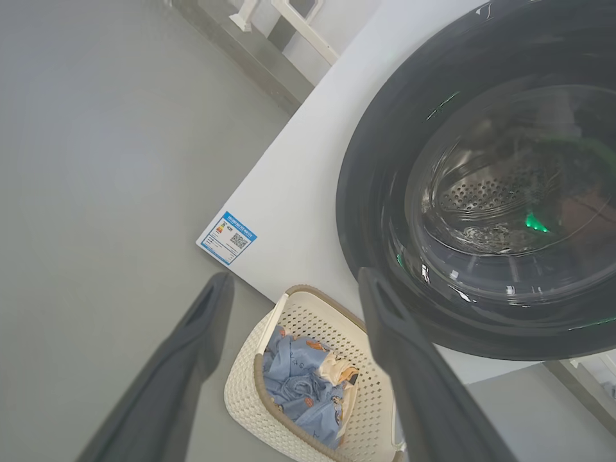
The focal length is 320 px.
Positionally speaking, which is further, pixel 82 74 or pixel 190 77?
pixel 190 77

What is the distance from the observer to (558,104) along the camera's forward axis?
1.113ft

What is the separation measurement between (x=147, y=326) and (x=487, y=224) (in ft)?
1.71

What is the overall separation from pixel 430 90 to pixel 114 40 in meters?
0.81

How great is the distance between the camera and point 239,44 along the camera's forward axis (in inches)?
39.45

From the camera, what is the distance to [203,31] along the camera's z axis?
1038 millimetres

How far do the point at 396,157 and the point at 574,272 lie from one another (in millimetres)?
318

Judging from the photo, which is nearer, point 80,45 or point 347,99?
point 347,99

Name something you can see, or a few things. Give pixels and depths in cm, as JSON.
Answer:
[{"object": "washing machine", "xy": [291, 193], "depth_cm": 45.4}, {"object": "clothes", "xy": [298, 385], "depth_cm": 50.4}, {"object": "basket", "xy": [253, 398], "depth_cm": 39.6}, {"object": "door", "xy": [382, 160], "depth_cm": 36.6}]

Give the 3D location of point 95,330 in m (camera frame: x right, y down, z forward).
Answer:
(-0.283, 0.133, 0.414)

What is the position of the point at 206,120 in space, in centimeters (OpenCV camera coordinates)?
(-26.7, -28.5, 81.2)

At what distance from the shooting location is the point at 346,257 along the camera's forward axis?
0.46 metres

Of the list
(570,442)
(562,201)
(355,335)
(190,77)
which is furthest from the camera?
(570,442)

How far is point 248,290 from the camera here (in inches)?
23.41

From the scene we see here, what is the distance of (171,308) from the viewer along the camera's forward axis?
497 mm

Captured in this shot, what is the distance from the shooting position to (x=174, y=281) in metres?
0.53

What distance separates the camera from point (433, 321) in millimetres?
477

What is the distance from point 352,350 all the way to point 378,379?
0.07 m
